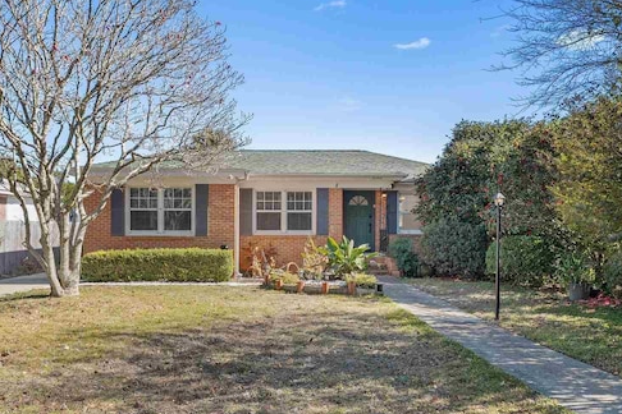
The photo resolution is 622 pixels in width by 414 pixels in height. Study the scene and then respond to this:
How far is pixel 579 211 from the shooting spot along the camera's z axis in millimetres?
8406

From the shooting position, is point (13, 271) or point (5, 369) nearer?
point (5, 369)

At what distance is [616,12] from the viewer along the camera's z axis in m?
6.33

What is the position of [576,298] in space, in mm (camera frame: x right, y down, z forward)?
(6008, 2080, 11959)

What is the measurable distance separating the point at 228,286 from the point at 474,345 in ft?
22.6

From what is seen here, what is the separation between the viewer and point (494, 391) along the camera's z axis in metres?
5.35

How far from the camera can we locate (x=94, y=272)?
13.2 meters

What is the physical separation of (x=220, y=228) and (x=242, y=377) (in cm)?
948

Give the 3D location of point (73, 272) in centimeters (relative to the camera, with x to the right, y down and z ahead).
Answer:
(-487, 135, 1029)

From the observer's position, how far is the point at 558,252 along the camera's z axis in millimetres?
13068

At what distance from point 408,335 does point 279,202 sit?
9.54 meters

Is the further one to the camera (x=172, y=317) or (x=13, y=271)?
(x=13, y=271)

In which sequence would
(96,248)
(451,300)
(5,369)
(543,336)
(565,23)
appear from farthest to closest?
(96,248) > (451,300) > (543,336) > (565,23) > (5,369)

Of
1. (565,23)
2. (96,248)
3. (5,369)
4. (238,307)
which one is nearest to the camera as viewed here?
(5,369)

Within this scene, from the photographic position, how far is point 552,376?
5.98 m

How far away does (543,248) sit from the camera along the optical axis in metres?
13.2

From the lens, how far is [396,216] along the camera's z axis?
1784 cm

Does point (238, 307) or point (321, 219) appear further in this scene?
point (321, 219)

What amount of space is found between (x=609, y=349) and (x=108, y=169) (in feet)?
44.7

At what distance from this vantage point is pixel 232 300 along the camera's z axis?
10523mm

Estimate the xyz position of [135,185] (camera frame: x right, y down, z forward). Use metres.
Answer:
(-5.08, -0.61, 14.57)

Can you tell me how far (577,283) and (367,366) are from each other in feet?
25.5

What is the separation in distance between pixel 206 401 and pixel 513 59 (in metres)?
5.92
